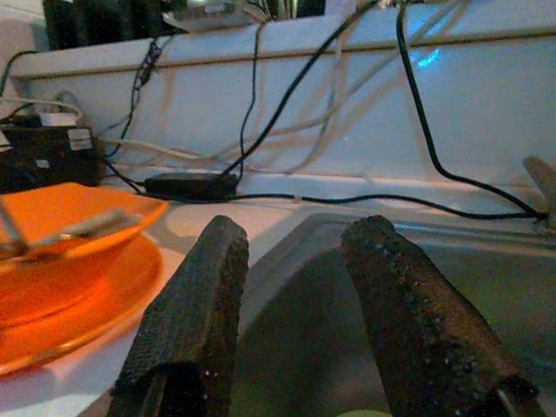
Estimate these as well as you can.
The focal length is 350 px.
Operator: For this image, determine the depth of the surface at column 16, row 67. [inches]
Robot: The camera is 25.6 in from the surface at column 16, row 67.
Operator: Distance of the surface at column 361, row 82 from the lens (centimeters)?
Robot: Its depth is about 42.2 cm.
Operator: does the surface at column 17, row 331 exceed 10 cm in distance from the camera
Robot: yes
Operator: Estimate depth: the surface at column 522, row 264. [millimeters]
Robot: The surface at column 522, row 264 sits about 339 mm away.
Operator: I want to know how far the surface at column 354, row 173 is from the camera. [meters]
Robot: Its depth is about 0.474 m.
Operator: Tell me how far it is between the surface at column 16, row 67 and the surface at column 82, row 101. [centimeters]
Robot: About 14.5 cm, straight-line.
